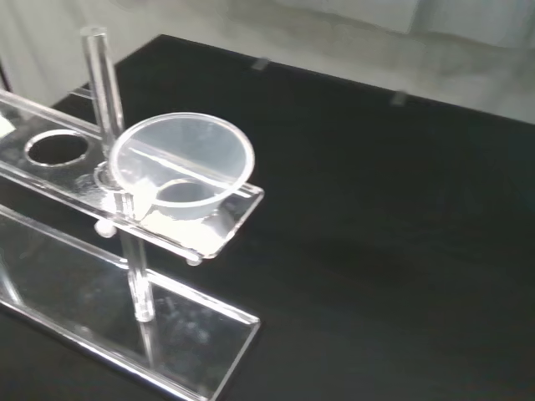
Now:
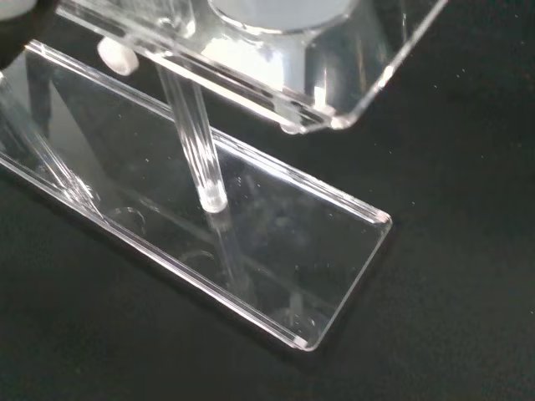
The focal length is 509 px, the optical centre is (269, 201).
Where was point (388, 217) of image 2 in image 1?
[258, 320]
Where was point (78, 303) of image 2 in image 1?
[50, 386]
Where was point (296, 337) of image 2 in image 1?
[199, 397]
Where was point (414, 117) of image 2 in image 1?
[274, 258]
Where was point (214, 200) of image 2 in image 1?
[145, 313]
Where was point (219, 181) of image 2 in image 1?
[149, 301]
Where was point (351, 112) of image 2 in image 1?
[214, 251]
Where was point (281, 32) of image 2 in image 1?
[186, 220]
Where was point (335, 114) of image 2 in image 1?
[208, 252]
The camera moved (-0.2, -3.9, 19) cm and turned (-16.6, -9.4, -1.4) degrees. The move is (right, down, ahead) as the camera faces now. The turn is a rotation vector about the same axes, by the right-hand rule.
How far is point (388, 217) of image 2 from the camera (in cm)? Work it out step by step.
Match in image 1: (258, 320)
Lens distortion: small
Without the rotation = (258, 320) rotated by (16.6, 9.4, 1.4) degrees = (341, 171)
Shift in x = 341 - 388 = -47 px
Pixels from centre = 341 - 269 = 72 px
Depth = (focal length × move right - pixels from centre × move ahead) / shift = (509 × (-0.2) - 72 × 19) / (-47) = (-101.8 - 1368) / (-47) = -1469.8 / (-47) = 31.3 cm
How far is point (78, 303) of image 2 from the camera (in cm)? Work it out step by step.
Match in image 1: (50, 386)
Lens distortion: small
Without the rotation = (50, 386) rotated by (16.6, 9.4, 1.4) degrees = (151, 222)
Shift in y = 222 - 303 = -81 px
Pixels from centre = 222 - 201 = 21 px
Depth = (focal length × move down - pixels from centre × move ahead) / shift = (509 × (-3.9) - 21 × 19) / (-81) = (-1985.1 - 399) / (-81) = -2384.1 / (-81) = 29.4 cm
